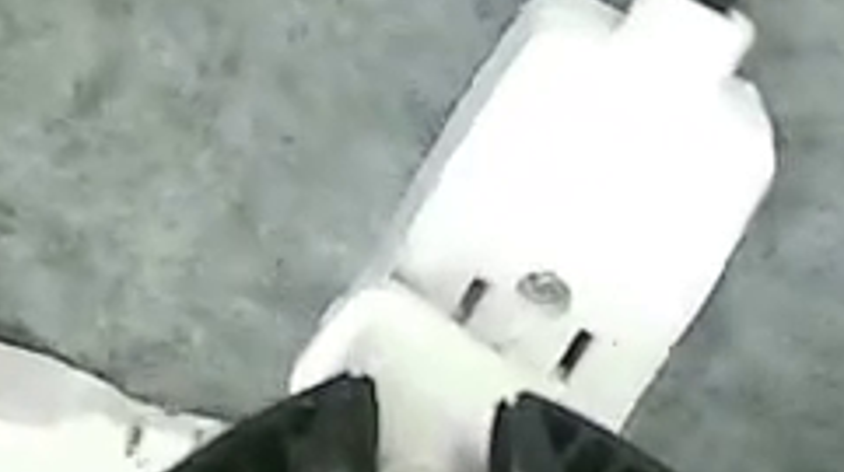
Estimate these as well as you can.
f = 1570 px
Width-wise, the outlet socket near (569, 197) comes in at 2.8 centimetres.
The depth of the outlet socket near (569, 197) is 14.2 centimetres.
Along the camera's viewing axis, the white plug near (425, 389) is 13.9 centimetres out.
